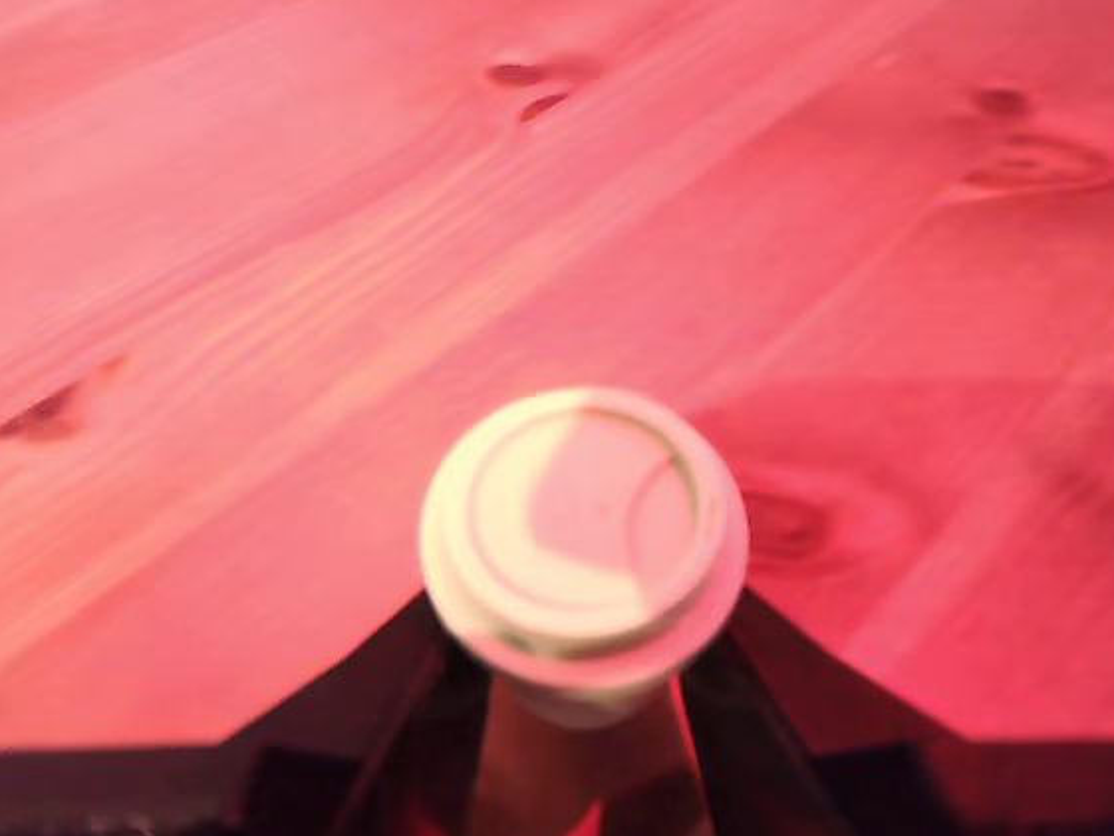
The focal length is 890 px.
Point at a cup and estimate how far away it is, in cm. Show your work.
Position in the image: (586, 523)
Opposite edges: (472, 652), (693, 430)
Size in the image = √((693 − 472)² + (652 − 430)²) = 313 px
Physical size ≈ 3.3 cm
Distance from the camera = focal length × physical size / size in the image = 890 × 3.3 / 313 = 9.4 cm
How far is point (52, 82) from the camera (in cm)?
24.1
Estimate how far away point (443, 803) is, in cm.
9.6
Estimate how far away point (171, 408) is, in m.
0.17
